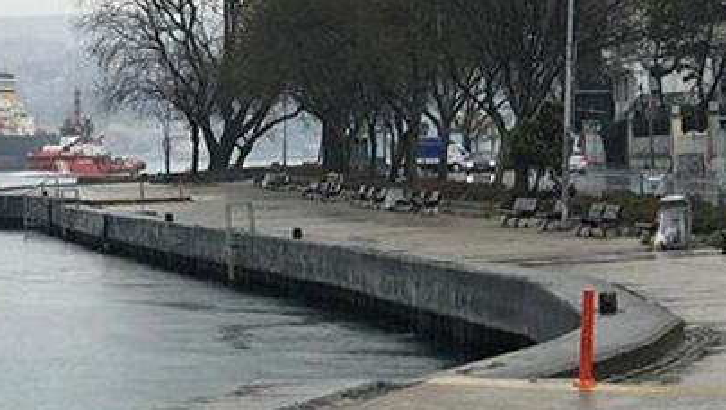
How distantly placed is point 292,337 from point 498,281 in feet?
24.0

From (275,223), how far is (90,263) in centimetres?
818

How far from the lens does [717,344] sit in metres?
24.1

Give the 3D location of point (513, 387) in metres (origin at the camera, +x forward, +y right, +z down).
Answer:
(19.90, 1.36, 1.65)

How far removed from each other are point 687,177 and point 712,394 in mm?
45158

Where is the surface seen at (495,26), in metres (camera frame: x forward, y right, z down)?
(65.04, 3.91, -5.30)

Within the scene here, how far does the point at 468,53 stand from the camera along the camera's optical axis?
68.5m

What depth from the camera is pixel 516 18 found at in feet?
212

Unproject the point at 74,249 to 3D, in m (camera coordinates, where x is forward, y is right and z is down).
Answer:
(79.43, -10.53, 1.61)

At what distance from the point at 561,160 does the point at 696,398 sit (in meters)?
40.4

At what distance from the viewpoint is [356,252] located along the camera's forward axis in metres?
48.0

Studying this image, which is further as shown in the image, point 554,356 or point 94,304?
point 94,304

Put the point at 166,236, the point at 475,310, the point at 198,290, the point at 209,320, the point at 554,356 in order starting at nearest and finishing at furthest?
the point at 554,356 → the point at 475,310 → the point at 209,320 → the point at 198,290 → the point at 166,236

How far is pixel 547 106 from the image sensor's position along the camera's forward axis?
63.0 meters

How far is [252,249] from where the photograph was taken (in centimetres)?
5727

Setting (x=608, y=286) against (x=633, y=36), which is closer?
(x=608, y=286)

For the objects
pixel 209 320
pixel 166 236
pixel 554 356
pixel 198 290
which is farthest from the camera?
pixel 166 236

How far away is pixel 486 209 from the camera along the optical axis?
204ft

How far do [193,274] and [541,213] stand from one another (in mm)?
12248

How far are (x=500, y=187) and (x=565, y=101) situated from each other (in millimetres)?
10476

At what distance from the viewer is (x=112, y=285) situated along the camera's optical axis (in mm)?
59754

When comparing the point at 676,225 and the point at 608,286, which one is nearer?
the point at 608,286

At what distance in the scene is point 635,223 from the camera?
159 ft
